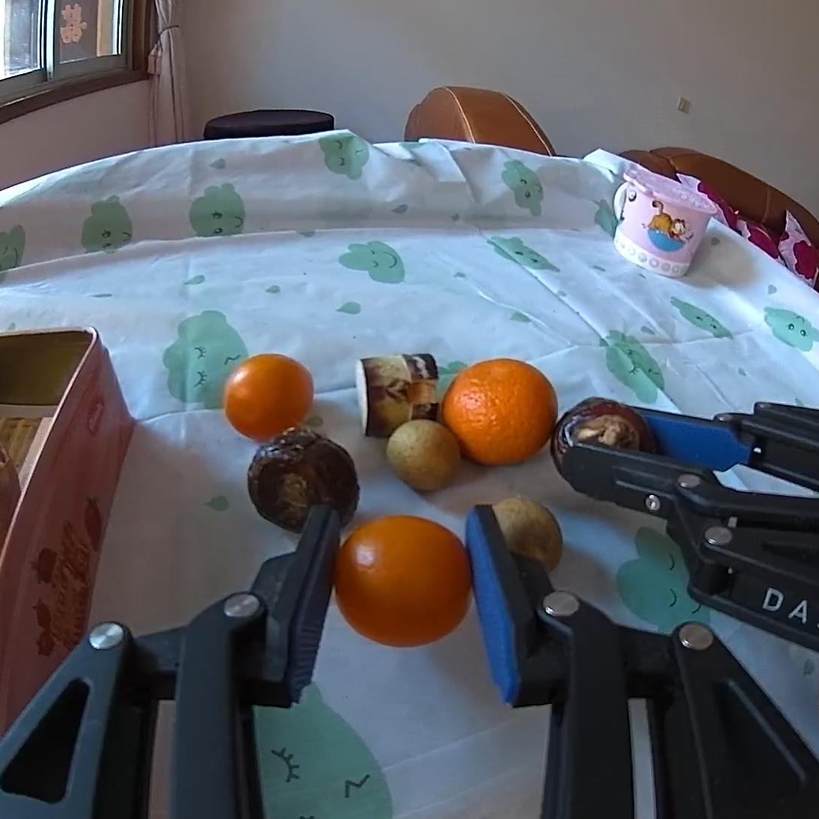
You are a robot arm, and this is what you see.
Tell which is farther away: the round brown fruit at x=424, y=453 or the orange at x=404, y=575. Tell me briefly.
That's the round brown fruit.

Would a 0.4 inches slot accommodate the round brown fruit at x=424, y=453 widthwise? Write 1 for yes and 0 for no.
0

